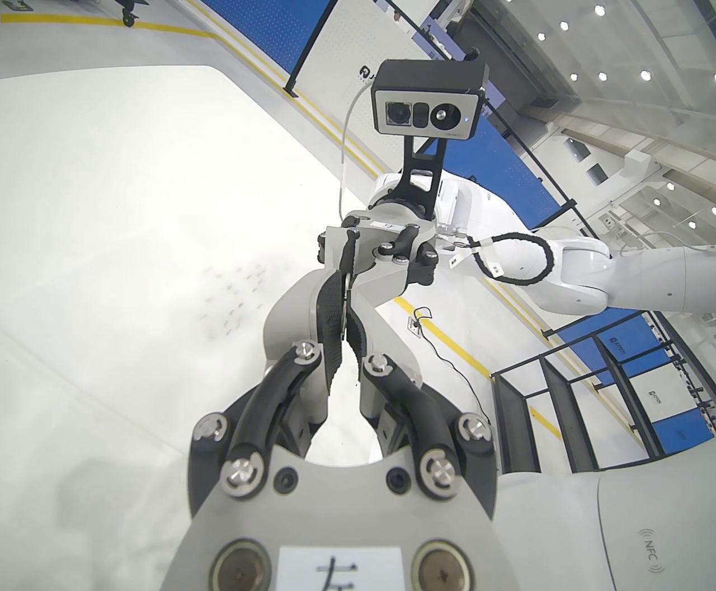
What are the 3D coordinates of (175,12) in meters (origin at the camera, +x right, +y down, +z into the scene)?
(-1.501, -2.458, 2.073)

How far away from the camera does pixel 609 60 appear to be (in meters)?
3.966

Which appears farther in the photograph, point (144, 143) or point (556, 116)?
point (556, 116)

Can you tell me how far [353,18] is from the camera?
2.152 m

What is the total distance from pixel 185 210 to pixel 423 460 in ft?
1.196

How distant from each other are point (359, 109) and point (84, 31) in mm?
2139

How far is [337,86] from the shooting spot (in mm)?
2538

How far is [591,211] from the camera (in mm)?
4216

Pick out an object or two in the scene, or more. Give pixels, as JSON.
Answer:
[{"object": "key", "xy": [347, 278]}]

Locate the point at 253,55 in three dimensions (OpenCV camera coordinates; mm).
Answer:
(-932, -2356, 2497)

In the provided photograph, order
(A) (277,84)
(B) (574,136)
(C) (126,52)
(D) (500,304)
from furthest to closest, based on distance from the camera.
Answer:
1. (B) (574,136)
2. (D) (500,304)
3. (A) (277,84)
4. (C) (126,52)

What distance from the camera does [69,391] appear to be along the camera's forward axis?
17.7 centimetres

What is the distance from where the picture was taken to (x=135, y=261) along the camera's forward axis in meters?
0.252

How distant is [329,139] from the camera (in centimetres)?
266.5

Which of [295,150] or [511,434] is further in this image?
[511,434]

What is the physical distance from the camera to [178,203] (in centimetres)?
31.7

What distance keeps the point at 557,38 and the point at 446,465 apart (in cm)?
756.8

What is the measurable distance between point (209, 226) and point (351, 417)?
0.965ft
